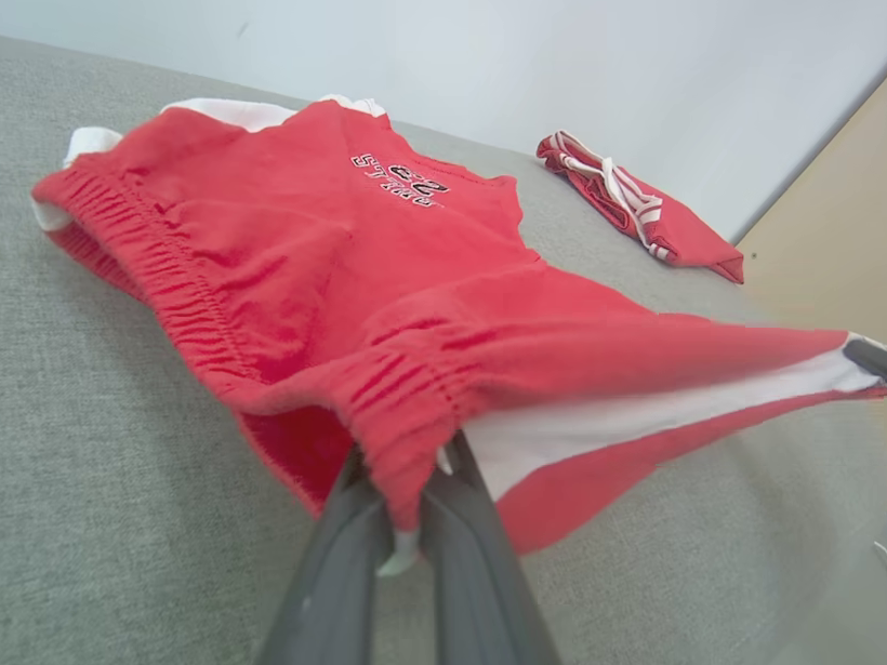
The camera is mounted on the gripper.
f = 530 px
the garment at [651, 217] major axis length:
250mm
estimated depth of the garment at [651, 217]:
464mm
